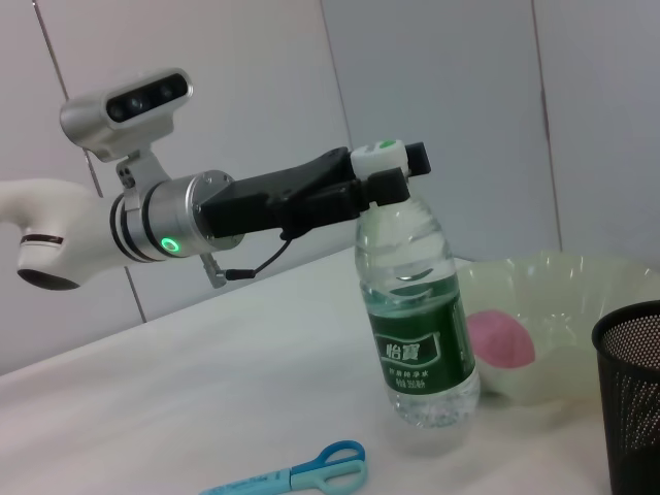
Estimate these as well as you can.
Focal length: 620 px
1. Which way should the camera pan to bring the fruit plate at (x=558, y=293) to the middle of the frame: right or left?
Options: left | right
right
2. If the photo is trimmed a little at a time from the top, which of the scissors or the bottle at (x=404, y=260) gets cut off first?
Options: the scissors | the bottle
the bottle
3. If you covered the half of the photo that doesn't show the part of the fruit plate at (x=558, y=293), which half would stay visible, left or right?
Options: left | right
right
